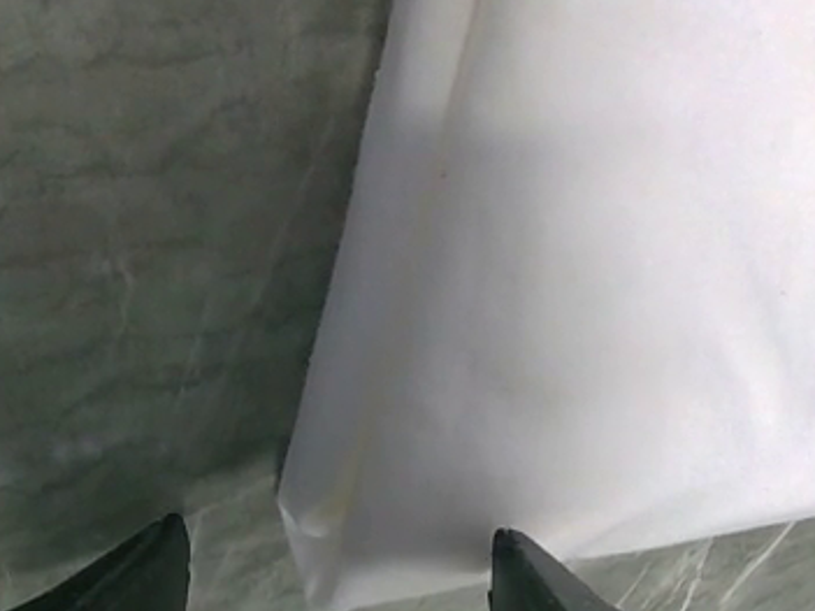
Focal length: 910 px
Q: How far do I shift left or right to line up with the white cloth at [734, 205]? (in cm)
A: It comes to 6.2 centimetres to the right.
Q: Along the direction of approach, how far does the white cloth at [734, 205] lie ahead of the tips? (in cm)
A: I'd say 3.8 centimetres.
